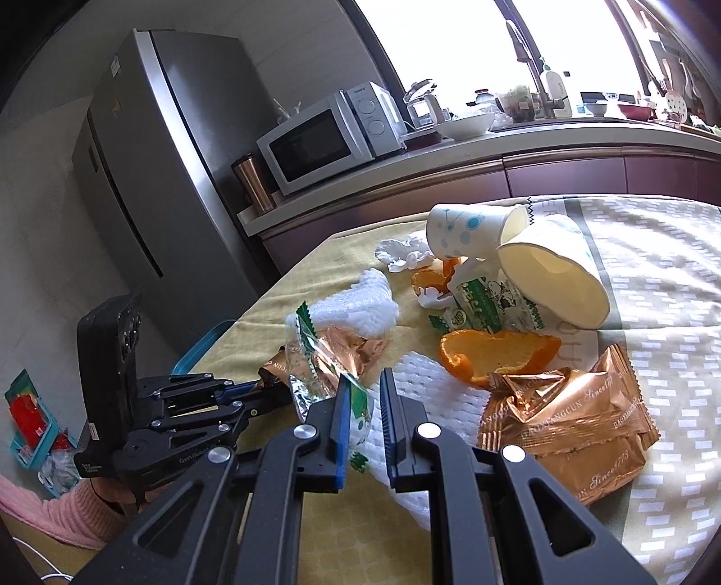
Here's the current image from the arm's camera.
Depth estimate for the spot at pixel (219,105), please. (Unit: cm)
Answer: 69.7 centimetres.
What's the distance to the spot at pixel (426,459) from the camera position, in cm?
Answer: 6.9 centimetres.
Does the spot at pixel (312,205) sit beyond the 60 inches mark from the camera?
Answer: No.
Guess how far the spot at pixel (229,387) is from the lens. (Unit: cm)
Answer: 19.5 centimetres.
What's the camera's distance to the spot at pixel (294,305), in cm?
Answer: 34.9 centimetres.
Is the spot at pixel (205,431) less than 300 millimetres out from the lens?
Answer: Yes.
